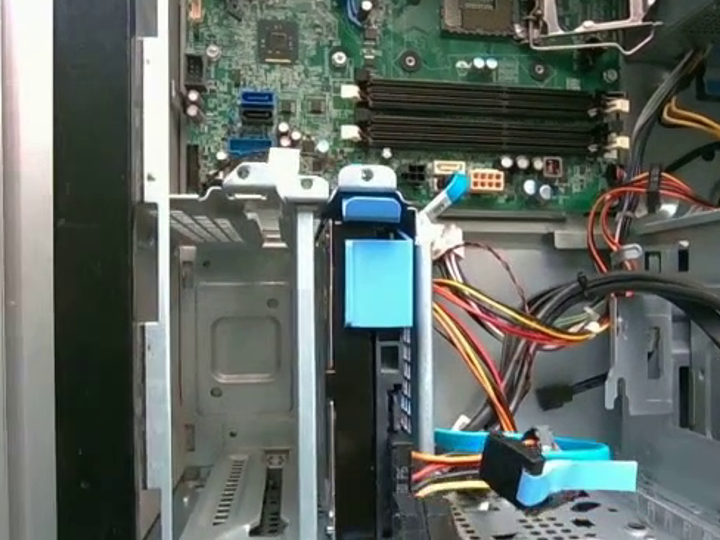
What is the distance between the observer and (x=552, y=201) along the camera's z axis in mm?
329

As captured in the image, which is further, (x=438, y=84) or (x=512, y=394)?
(x=438, y=84)

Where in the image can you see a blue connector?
(537, 469)

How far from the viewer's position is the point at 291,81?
0.315 metres

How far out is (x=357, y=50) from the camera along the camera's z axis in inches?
12.60

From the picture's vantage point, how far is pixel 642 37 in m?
0.315

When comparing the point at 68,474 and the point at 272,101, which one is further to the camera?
the point at 272,101

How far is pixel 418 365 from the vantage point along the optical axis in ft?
0.601

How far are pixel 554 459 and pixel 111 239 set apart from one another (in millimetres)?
126

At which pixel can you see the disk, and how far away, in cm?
[375, 289], 17.4 cm

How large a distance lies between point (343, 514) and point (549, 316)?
0.160m

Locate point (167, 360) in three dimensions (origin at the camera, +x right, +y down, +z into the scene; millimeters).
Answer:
(-52, 24, 158)

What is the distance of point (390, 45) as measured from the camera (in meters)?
0.322

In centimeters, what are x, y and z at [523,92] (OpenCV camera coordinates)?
(9.0, -9.8, 32.3)

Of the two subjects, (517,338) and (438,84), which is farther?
(438,84)

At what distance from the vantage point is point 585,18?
0.333 metres

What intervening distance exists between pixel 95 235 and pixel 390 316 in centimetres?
8.3

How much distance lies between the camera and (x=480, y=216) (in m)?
0.332

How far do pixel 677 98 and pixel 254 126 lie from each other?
0.835 feet
